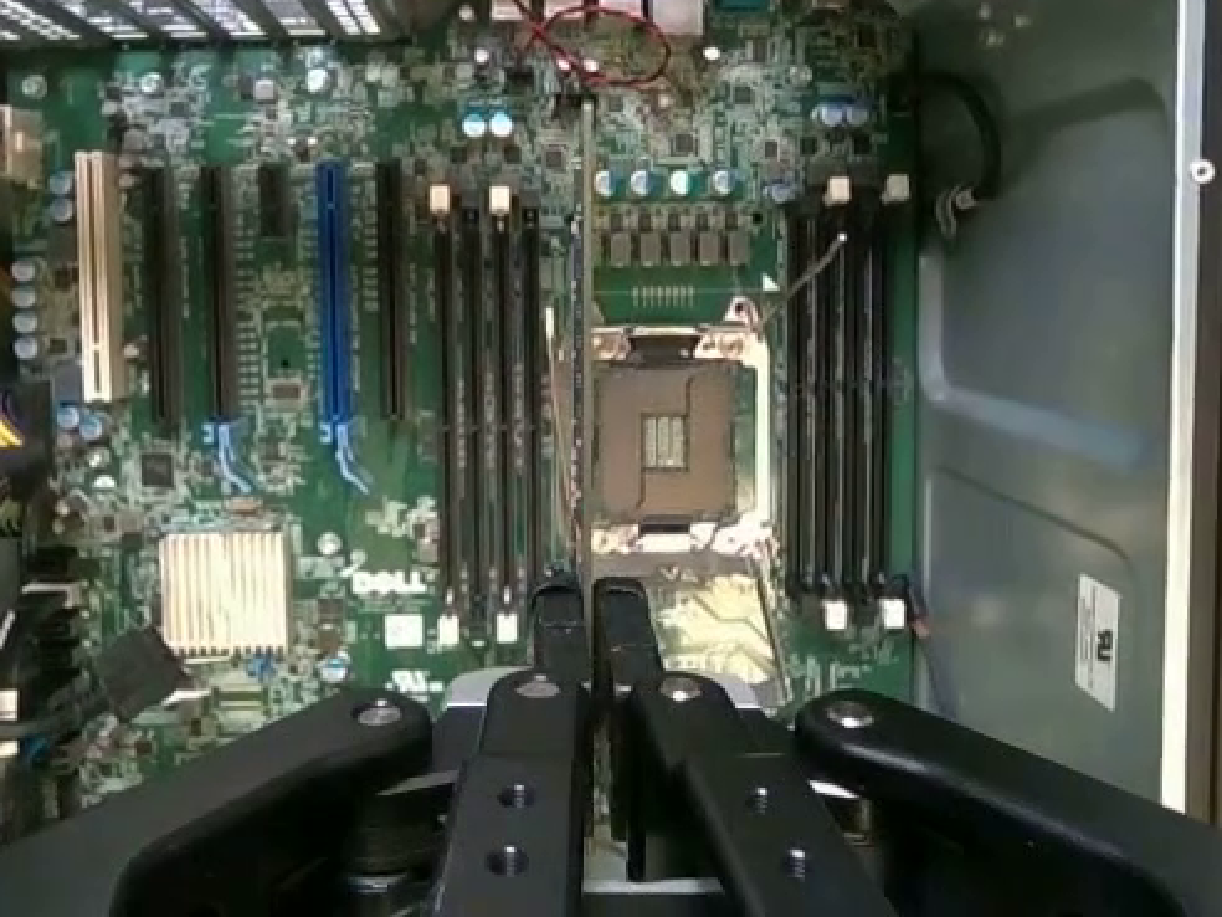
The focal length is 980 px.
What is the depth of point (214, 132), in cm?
34.6
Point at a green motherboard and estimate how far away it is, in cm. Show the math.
Location: (438, 326)
Endpoints: (54, 426), (913, 335)
Span in pixels = √((913 − 54)² + (426 − 335)²) = 864 px
Real span ≈ 30.8 cm
Distance = focal length × real span ÷ span in pixels = 980 × 30.8 ÷ 864 = 34.9 cm
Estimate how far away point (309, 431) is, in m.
0.35
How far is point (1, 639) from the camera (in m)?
0.35
